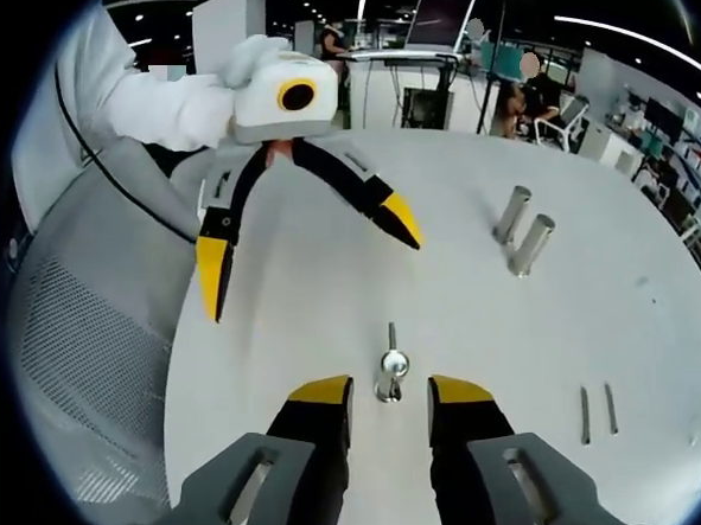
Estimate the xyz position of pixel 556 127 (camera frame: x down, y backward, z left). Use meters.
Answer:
(-1.135, -1.309, -1.636)

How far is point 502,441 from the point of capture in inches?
1.90

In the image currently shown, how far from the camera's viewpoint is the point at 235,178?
6.05 inches

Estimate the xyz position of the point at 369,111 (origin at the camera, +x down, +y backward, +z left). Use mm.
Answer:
(-1186, -1731, -122)

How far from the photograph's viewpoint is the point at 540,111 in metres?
1.33

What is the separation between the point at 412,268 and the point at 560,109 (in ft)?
7.82

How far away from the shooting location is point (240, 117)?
0.14m

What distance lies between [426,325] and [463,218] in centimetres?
14.6

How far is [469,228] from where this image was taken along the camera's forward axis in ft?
0.83

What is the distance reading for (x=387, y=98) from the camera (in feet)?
5.32

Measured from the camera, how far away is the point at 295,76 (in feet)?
0.41

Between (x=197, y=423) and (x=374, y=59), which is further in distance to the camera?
(x=374, y=59)

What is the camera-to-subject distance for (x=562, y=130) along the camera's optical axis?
1.29 meters

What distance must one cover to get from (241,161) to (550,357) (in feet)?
0.93

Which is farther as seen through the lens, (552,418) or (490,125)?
(490,125)

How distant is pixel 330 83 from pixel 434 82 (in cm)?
192.4

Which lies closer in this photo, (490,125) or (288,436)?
(288,436)
